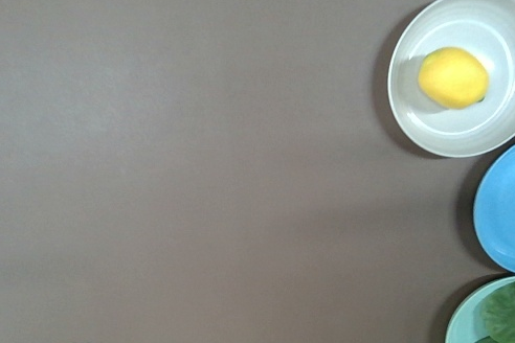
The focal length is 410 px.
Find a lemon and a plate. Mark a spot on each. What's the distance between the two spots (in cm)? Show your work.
Lemon: pixel (451, 74), depth ≈ 45.9 cm
Plate: pixel (489, 22), depth ≈ 49.4 cm
Difference across the image ≈ 10.1 cm
Depth difference = 49.4 - 45.9 = 3.5 cm
Straight-line distance = sqrt(difference across the image^2 + depth difference^2) = sqrt(10.1^2 + 3.5^2) = 10.7 cm
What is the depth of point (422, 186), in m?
0.552
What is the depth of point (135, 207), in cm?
55.9
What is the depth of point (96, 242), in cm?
57.1
